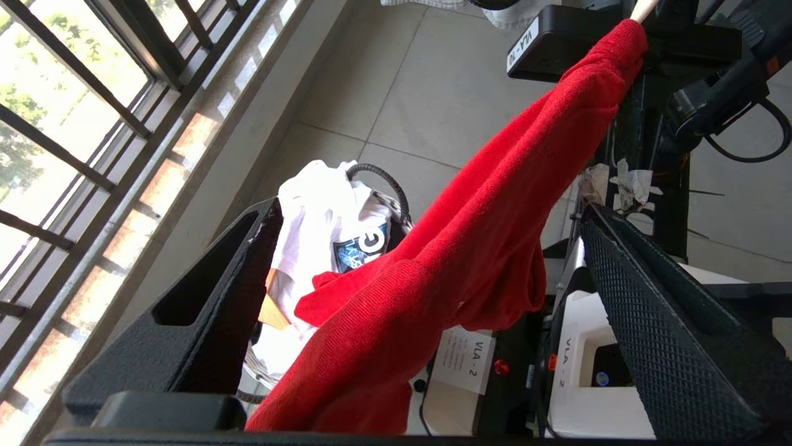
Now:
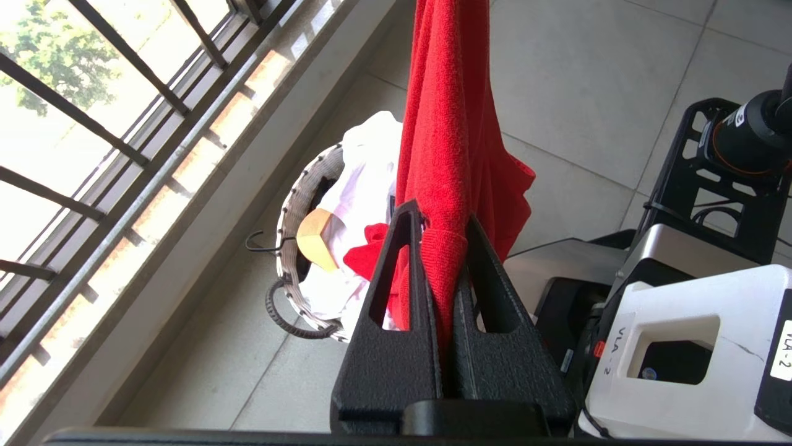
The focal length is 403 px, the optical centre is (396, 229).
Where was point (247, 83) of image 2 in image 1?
[175, 149]
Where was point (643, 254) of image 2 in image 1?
[577, 263]
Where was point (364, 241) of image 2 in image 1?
[312, 290]
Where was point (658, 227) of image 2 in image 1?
[584, 236]
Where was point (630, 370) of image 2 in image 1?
[582, 378]
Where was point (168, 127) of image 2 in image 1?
[93, 206]
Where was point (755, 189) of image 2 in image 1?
[661, 188]
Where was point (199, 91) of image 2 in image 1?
[123, 164]
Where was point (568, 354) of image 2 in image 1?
[530, 370]
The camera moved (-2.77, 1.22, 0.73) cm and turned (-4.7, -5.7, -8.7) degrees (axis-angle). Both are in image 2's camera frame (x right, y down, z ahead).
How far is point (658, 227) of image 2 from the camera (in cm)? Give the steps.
Same point in image 1: (584, 236)
Lens distortion: small
Without the rotation = (584, 236) rotated by (4.7, 5.7, 8.7) degrees = (634, 236)
Disparity in x = 634 - 658 = -24 px
Pixels from centre = 634 - 396 = 238 px
Depth = (focal length * move right - pixels from centre * move ahead) / disparity = (403 * (-2.77) - 238 * 0.73) / (-24) = (-1116.31 - 173.74) / (-24) = -1290.05 / (-24) = 53.8 cm
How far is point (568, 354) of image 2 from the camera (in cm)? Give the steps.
Same point in image 1: (530, 370)
Lens distortion: small
Without the rotation = (530, 370) rotated by (4.7, 5.7, 8.7) degrees = (551, 360)
Disparity in x = 551 - 568 = -17 px
Pixels from centre = 551 - 396 = 155 px
Depth = (focal length * move right - pixels from centre * move ahead) / disparity = (403 * (-2.77) - 155 * 0.73) / (-17) = (-1116.31 - 113.15) / (-17) = -1229.46 / (-17) = 72.3 cm
